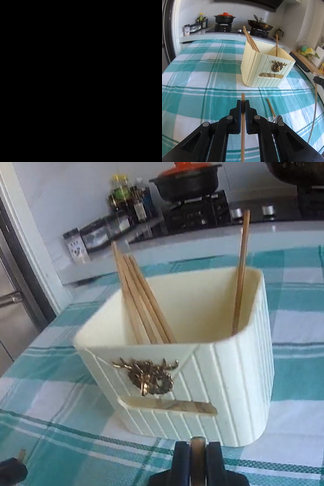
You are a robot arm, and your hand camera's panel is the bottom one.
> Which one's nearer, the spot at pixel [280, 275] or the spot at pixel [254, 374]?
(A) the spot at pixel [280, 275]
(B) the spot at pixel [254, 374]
B
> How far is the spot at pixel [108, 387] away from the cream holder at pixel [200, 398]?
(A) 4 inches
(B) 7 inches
A
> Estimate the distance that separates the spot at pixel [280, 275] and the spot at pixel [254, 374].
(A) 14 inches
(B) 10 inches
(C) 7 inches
A
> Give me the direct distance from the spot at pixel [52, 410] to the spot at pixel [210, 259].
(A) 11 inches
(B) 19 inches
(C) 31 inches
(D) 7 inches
B
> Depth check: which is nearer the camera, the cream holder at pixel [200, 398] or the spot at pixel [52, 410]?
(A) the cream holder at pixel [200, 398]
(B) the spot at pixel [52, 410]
A
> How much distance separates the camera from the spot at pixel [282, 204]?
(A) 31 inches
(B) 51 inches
A
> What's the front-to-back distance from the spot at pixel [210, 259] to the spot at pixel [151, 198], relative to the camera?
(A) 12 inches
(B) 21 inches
B
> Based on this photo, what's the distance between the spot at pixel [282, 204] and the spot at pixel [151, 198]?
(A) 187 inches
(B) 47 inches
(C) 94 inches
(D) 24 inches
D
